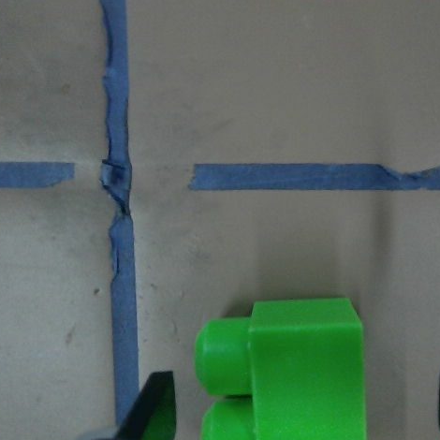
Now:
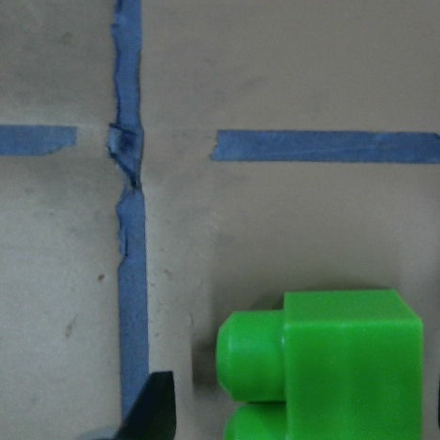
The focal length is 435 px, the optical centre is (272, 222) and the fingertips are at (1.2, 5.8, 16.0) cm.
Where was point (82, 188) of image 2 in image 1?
[80, 215]
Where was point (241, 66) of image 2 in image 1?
[213, 110]
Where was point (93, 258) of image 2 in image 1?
[89, 275]
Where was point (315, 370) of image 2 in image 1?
[275, 367]
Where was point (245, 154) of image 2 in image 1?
[218, 184]
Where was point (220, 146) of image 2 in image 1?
[197, 177]
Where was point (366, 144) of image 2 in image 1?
[321, 174]
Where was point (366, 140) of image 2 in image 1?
[321, 171]
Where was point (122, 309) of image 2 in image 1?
[114, 318]
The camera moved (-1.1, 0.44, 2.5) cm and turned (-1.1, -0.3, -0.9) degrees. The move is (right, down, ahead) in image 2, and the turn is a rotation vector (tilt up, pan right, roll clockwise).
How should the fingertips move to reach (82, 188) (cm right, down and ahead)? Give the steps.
Match in image 1: (80, 215)
Lens distortion: small
Corrected for the turn = (80, 215) rotated by (1.1, 0.3, 0.9) degrees = (83, 204)
Shift in y = 204 - 188 = 16 px
Pixels from centre = 204 - 222 = -18 px
Depth = (focal length * move down - pixels from centre * move ahead) / shift = (435 * 0.44 - (-18) * 2.5) / 16 = (191.4 - (-45)) / 16 = 236.4 / 16 = 14.8 cm
Right of the camera = (x - centre x) * depth / focal length = (82 - 272) * 14.8 / 435 = -6.5 cm
Down from the camera = (y - centre y) * depth / focal length = (188 - 222) * 14.8 / 435 = -1.2 cm
Offset = (right, down, depth) - fingertips = (-6.5, -1.2, 14.8) - (1.2, 5.8, 16.0) = (-7.7, -7.0, -1.2) cm
Between the fingers? no
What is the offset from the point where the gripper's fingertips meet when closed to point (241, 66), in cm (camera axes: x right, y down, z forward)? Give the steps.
Match in image 1: (213, 110)
Lens distortion: small
Corrected for the turn = (213, 110) rotated by (1.1, 0.3, 0.9) degrees = (217, 100)
Shift in y = 100 - 66 = 34 px
Pixels from centre = 100 - 222 = -122 px
Depth = (focal length * move down - pixels from centre * move ahead) / shift = (435 * 0.44 - (-122) * 2.5) / 34 = (191.4 - (-305)) / 34 = 496.4 / 34 = 14.6 cm
Right of the camera = (x - centre x) * depth / focal length = (241 - 272) * 14.6 / 435 = -1.0 cm
Down from the camera = (y - centre y) * depth / focal length = (66 - 222) * 14.6 / 435 = -5.2 cm
Offset = (right, down, depth) - fingertips = (-1.0, -5.2, 14.6) - (1.2, 5.8, 16.0) = (-2.2, -11.0, -1.4) cm
Between the fingers? no
